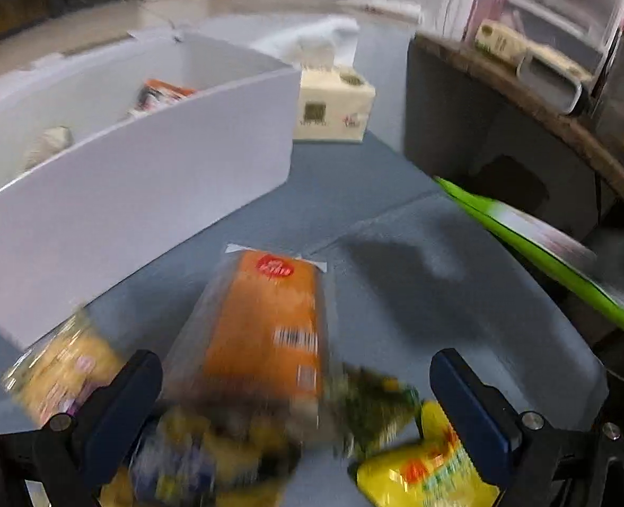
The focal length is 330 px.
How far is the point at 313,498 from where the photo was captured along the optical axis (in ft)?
0.489

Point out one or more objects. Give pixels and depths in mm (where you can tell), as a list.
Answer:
- cream tissue box (332, 108): 336 mm
- yellow bag (425, 489): 142 mm
- orange packet (266, 319)
- white box (119, 188): 167 mm
- yellowish pack (60, 367): 148 mm

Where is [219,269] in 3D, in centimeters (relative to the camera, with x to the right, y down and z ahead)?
(-6.9, 1.2, 23.7)

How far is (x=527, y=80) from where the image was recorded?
42.8 cm

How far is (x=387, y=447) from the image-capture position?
0.568 ft

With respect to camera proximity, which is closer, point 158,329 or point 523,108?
point 158,329

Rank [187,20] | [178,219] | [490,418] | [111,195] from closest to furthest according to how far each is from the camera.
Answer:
[490,418], [111,195], [178,219], [187,20]

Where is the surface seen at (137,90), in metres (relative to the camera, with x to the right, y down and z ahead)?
(-0.199, -0.189, 0.302)

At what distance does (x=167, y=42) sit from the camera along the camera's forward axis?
0.961 ft

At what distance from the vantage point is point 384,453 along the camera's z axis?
0.541 ft

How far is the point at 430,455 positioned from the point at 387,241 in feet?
0.602

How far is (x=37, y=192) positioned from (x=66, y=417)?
125mm

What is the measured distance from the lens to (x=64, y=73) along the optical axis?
22.5 centimetres

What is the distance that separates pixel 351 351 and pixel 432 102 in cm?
73.7

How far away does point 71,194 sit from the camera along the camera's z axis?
0.142 meters

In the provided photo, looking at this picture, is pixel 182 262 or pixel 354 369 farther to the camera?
pixel 182 262

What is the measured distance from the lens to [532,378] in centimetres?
21.7

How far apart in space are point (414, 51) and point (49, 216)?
687mm
